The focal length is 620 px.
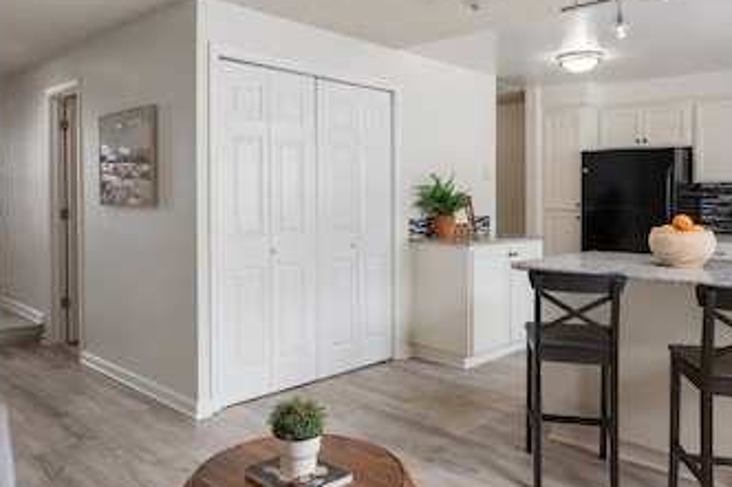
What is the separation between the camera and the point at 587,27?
13.8ft

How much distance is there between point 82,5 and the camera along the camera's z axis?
3.63 meters

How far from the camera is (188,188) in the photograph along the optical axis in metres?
3.59

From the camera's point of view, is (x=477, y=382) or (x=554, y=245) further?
(x=554, y=245)

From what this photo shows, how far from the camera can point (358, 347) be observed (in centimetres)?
458

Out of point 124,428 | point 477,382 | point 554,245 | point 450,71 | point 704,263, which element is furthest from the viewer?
point 554,245

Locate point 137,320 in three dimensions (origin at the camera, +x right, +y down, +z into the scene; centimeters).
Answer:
(-148, 49, 406)

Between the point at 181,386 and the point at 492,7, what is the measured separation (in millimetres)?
2892

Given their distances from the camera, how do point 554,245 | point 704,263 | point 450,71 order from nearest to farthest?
point 704,263
point 450,71
point 554,245

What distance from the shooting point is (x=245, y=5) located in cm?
363

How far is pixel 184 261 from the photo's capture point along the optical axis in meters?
3.64

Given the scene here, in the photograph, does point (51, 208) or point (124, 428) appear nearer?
point (124, 428)

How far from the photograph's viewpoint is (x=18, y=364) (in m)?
4.66

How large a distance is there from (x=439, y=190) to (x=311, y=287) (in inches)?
53.9

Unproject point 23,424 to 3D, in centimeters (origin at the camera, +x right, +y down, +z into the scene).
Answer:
(-188, 98, 348)

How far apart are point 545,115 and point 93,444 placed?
5183 mm

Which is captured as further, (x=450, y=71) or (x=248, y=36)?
(x=450, y=71)

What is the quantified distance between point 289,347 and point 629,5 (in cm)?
301

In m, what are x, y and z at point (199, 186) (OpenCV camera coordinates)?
(-0.95, -0.34, 3.53)

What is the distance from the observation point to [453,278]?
4.65 metres

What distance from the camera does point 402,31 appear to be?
4.18m

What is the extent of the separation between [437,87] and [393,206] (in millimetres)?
1147

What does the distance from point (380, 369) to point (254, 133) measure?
6.37 ft
